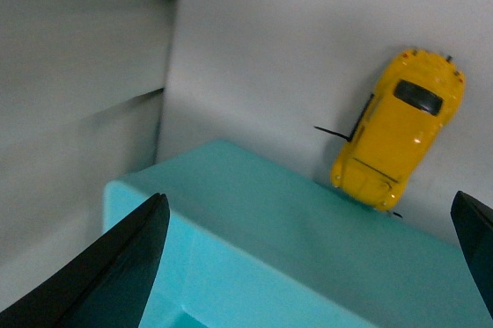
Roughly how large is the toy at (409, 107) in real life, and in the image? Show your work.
Actual size ≈ 9.8 cm
Opposite edges: (355, 199), (441, 56)
Size in pixels = √((441 − 355)² + (199 − 56)²) = 167 px
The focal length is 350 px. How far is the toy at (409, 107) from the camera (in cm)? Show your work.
Depth = focal length × actual size ÷ size in pixels = 350 × 9.8 ÷ 167 = 20.5 cm
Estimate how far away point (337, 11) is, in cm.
22.7
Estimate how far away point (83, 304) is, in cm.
6.3
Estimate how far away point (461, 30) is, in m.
0.203
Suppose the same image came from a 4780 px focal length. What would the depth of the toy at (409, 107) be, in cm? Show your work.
Depth = focal length × actual size ÷ size in pixels = 4780 × 9.8 ÷ 167 = 280.5 cm
